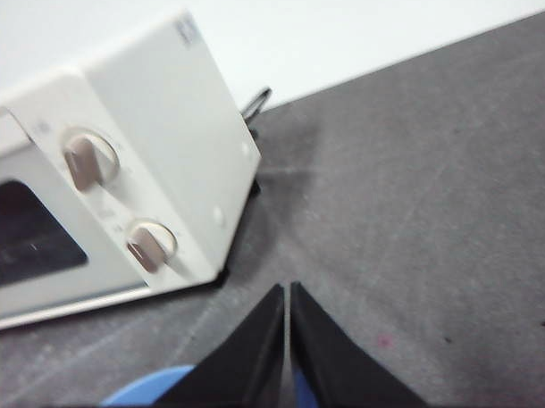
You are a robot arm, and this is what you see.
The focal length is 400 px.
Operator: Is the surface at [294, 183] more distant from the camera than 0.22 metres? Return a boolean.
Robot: True
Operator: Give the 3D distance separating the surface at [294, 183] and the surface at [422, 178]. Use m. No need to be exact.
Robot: 0.14
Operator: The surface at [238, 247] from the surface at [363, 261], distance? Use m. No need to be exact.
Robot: 0.14
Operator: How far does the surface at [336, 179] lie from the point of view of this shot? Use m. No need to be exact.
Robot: 0.43
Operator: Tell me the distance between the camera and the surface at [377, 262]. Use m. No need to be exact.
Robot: 0.30
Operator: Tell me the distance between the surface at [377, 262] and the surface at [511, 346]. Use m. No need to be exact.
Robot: 0.11
